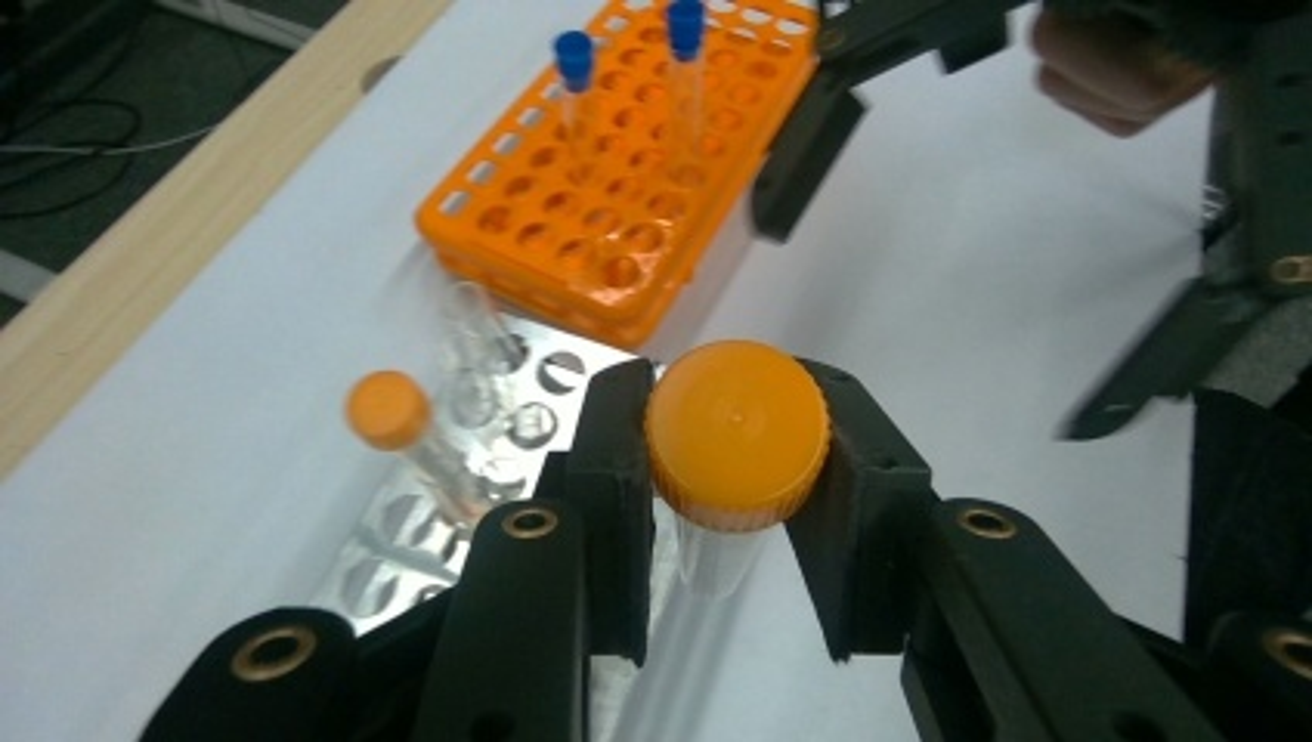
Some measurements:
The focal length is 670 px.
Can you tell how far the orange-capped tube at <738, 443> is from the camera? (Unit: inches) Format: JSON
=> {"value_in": 3.2}
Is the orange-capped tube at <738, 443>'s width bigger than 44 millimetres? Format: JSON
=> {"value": false}
